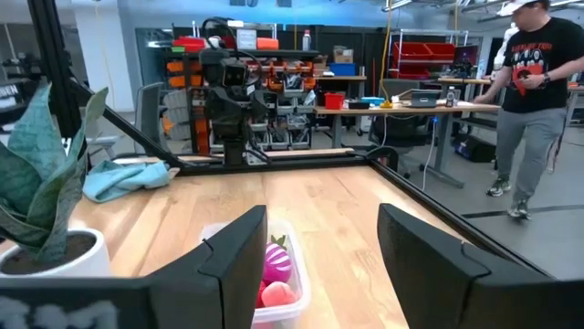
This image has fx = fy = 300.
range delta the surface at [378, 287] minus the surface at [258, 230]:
0.28 m
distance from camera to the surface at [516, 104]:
2.18 m
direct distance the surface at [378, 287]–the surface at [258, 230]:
0.33 m
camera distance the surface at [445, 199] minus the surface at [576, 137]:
-1.75 m
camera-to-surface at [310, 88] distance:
2.58 m
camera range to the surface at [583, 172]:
3.26 m
